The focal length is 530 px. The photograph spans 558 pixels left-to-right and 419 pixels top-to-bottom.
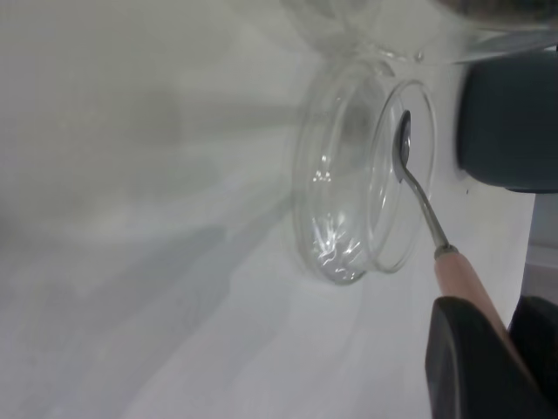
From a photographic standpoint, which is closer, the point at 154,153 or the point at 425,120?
the point at 154,153

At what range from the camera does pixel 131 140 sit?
12.2cm

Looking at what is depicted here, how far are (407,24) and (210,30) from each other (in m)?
0.147

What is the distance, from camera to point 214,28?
14.1 centimetres

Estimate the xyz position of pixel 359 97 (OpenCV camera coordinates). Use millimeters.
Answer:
(31, -49, 223)

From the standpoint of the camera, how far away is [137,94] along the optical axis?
0.121 meters

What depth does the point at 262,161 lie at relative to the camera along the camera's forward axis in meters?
0.169

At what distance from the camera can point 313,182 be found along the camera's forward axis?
0.653ft

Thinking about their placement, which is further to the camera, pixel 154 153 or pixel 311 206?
pixel 311 206

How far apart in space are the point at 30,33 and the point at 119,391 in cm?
8.2

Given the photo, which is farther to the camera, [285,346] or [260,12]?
[285,346]

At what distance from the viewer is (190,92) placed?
0.137 metres

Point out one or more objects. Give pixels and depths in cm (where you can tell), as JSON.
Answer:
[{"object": "spoon", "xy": [418, 196]}, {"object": "lid", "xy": [350, 175], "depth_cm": 22.6}]

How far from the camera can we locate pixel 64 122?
0.350 ft

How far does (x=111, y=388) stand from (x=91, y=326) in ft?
0.060

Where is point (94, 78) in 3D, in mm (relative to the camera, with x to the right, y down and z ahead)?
(-39, -28, 111)

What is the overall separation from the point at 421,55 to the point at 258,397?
19.2cm

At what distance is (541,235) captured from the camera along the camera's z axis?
1482 mm
